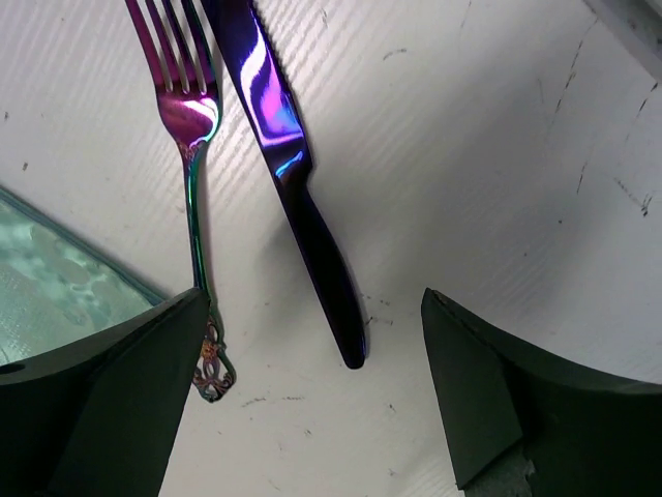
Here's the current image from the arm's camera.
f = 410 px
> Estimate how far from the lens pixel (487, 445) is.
approximately 91 millimeters
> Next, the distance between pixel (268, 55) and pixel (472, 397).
approximately 135 millimeters
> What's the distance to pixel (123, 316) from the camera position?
approximately 209 millimeters
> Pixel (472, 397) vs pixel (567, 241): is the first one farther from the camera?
no
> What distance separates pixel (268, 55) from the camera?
approximately 151 millimeters
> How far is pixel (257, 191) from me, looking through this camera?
approximately 176 millimeters
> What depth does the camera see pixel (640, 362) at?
approximately 191 millimeters
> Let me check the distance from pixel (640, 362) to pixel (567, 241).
approximately 77 millimeters
